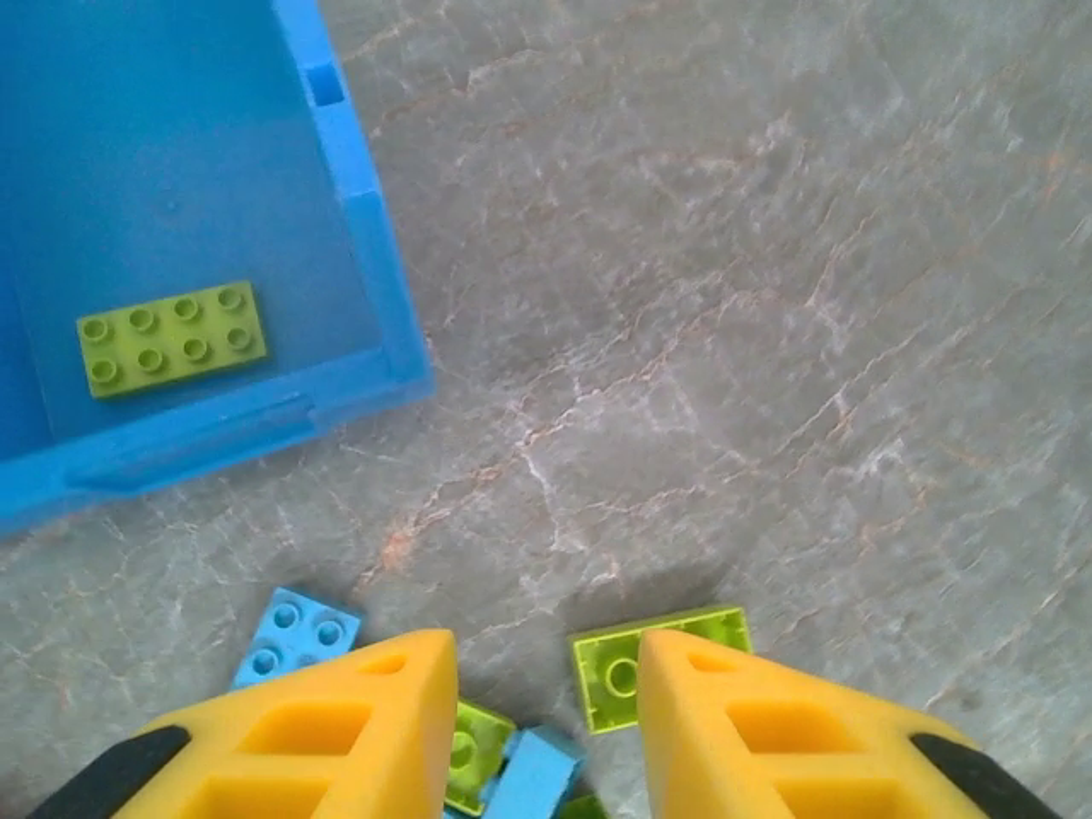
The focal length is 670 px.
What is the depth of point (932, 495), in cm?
28.7
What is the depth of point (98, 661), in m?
0.238
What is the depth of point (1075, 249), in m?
0.320
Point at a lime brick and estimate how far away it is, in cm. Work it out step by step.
Location: (183, 336)
Edges: (84, 360), (258, 318)
Apparent size = √((258 - 84)² + (360 - 318)²) = 179 px
True size ≈ 6.3 cm
Depth = focal length · true size / apparent size = 670 · 6.3 / 179 = 23.6 cm
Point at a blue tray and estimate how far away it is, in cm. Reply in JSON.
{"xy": [183, 152], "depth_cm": 27.6}
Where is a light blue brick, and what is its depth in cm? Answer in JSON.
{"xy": [301, 632], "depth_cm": 23.1}
